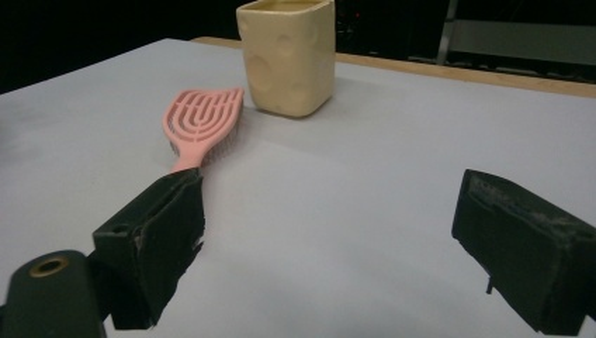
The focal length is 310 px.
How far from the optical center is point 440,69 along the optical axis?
46.6cm

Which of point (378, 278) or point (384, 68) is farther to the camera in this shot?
point (384, 68)

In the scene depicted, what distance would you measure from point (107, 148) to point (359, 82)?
31.2 cm

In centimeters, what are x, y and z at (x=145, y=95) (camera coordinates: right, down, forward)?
(-21.4, -10.3, 42.8)

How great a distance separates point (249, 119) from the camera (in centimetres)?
35.2

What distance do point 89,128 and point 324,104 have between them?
28.2 centimetres

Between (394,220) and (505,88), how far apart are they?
27.0cm

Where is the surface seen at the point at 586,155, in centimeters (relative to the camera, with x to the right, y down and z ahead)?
(24.4, -1.1, 25.6)

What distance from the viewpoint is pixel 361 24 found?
1731mm

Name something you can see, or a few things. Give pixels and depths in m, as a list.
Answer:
- cup [288, 57]: 0.293 m
- brush [200, 120]: 0.293 m

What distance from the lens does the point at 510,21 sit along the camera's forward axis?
4.518 feet

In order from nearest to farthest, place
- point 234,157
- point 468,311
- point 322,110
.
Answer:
point 468,311 → point 234,157 → point 322,110

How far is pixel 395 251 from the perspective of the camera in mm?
197

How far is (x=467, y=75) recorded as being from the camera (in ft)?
1.45

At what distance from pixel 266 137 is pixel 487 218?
0.844 feet

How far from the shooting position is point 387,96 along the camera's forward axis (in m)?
0.37

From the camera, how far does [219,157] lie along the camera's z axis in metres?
0.29

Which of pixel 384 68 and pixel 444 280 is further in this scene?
pixel 384 68
